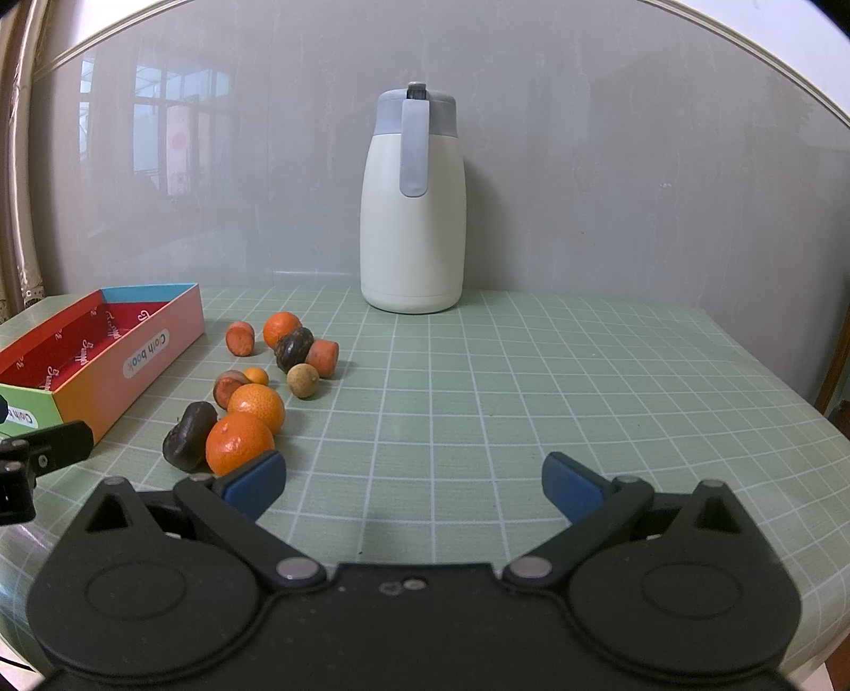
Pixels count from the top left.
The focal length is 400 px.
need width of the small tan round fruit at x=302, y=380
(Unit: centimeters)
2.5 cm.
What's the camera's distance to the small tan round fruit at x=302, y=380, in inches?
11.4 in.
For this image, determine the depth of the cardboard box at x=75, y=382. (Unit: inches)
7.9 in.
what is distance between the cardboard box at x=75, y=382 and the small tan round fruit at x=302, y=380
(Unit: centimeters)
17.8 cm.
